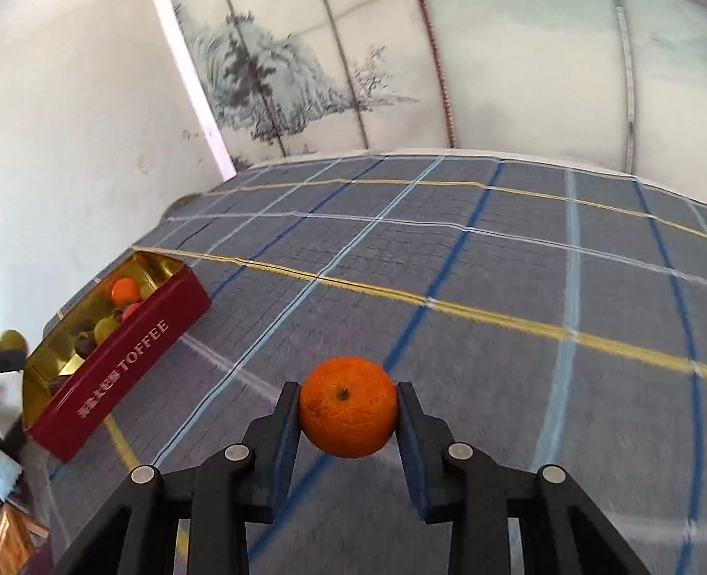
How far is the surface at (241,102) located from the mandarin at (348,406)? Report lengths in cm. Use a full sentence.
The distance from the surface at (241,102) to the mandarin at (348,406) is 173 centimetres.
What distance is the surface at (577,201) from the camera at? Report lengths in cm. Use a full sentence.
The depth of the surface at (577,201) is 30 centimetres.
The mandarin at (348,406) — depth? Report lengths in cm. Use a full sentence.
Along the camera's viewing axis, the mandarin at (348,406) is 10 centimetres out.
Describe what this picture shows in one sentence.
A black two-fingered gripper holds an orange citrus fruit above a grey cloth with blue, yellow and white lines, with a red box of small round items off to the left.
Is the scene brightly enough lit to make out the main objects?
Yes, it's lit well enough
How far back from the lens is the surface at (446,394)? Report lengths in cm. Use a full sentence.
The distance from the camera to the surface at (446,394) comes out to 17 centimetres.
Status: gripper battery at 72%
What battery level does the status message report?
72%
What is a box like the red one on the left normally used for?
Holding or packaging things
